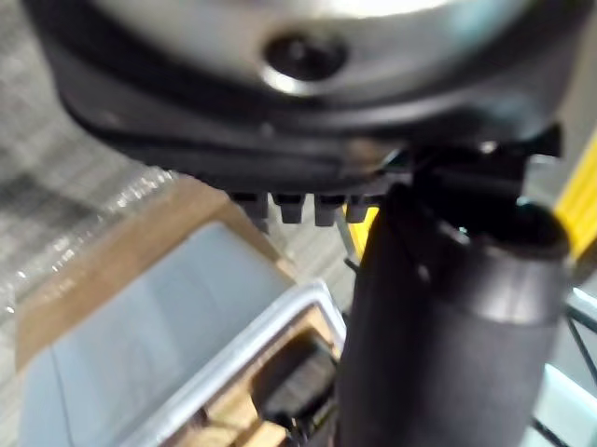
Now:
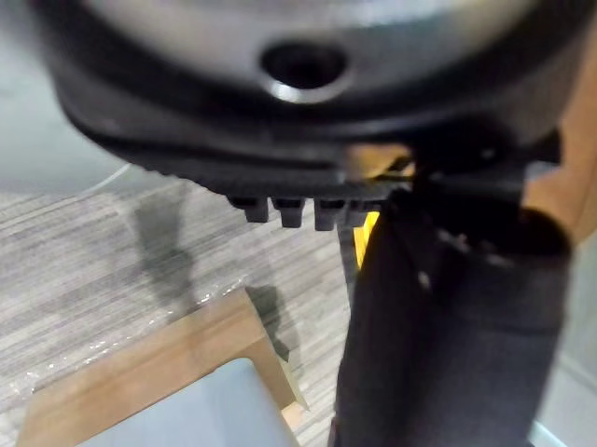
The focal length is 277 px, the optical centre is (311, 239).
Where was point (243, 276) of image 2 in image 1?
hidden
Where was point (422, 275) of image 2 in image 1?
on the gripper
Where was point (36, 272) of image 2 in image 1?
out of view
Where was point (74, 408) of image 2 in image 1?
[55, 303]
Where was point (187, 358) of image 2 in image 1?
[156, 235]
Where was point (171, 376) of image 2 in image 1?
[143, 253]
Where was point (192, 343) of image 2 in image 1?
[158, 221]
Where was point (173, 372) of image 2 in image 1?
[144, 249]
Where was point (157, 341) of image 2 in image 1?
[121, 228]
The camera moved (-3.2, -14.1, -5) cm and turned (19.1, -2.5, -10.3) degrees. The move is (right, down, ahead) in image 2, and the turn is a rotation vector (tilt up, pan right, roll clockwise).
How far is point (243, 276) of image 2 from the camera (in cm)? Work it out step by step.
Match in image 1: hidden, so can't triangulate
Estimated depth ~ 85.2 cm
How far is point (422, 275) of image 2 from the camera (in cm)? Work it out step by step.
Match in image 1: it moves with the camera, so can't triangulate
Estimated depth ~ 4.9 cm
